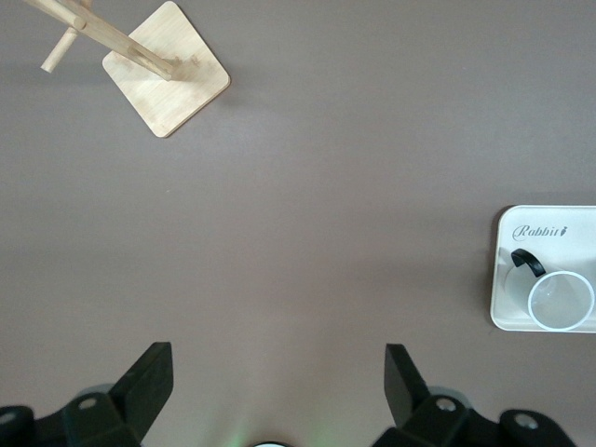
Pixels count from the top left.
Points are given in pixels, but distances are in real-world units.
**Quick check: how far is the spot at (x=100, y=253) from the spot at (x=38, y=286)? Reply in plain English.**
About 14 centimeters, straight-line.

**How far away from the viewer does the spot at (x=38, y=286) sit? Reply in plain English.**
Estimated at 68 centimeters.

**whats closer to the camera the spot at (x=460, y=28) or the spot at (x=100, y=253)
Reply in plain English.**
Going with the spot at (x=460, y=28).

